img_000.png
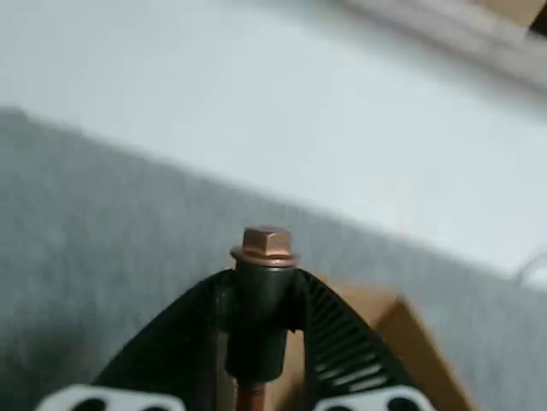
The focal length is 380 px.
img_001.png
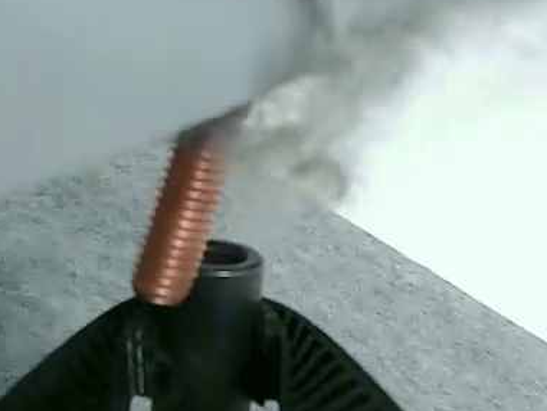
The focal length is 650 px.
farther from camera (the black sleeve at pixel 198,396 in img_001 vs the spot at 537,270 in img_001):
the spot at 537,270 in img_001
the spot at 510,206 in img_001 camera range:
17 in
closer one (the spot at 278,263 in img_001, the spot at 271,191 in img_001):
the spot at 278,263 in img_001
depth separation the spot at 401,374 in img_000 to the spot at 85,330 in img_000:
6 in
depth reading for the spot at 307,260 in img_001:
17 in
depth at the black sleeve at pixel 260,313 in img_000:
5 in
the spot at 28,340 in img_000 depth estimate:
8 in
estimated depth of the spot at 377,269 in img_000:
17 in
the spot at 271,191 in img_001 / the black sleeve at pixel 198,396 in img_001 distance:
15 in
